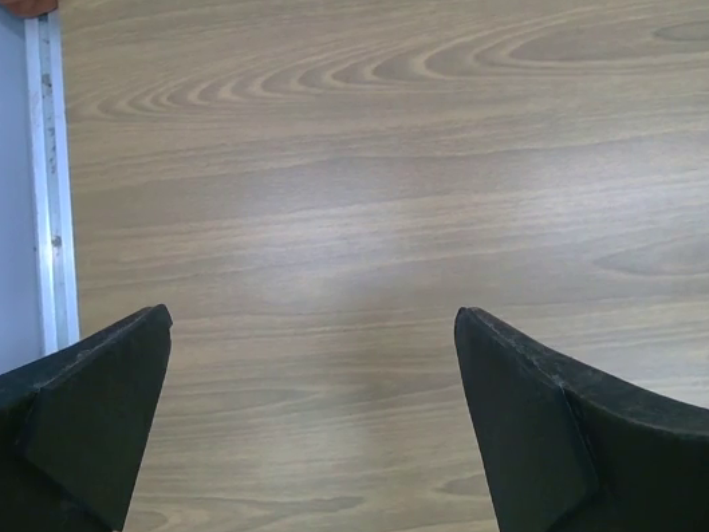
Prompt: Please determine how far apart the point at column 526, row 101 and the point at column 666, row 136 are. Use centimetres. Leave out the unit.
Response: 9.4

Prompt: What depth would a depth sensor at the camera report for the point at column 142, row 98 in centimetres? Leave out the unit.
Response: 36.0

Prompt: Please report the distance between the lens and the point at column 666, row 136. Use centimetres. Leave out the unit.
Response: 35.0

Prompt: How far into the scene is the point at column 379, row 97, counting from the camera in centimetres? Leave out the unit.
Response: 35.6

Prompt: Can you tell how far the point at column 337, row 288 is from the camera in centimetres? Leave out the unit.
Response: 35.4

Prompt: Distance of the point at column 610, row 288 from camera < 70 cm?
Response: yes

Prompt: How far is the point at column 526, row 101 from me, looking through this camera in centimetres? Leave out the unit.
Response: 35.3

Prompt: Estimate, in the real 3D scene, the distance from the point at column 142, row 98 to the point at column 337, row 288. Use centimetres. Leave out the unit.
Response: 19.1

